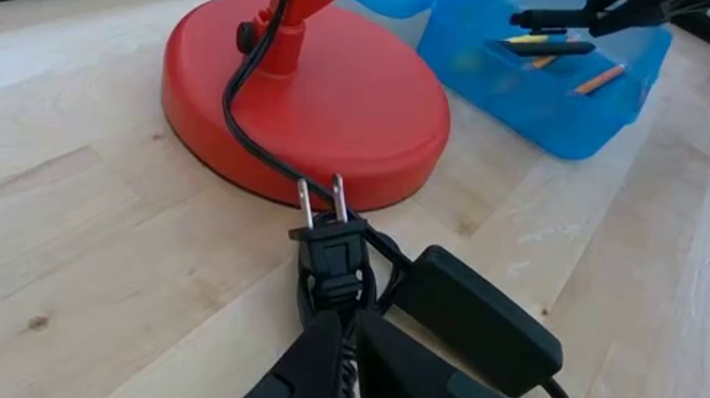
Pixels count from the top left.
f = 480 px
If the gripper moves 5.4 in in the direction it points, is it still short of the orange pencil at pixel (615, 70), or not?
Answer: yep
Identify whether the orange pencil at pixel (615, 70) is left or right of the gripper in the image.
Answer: right
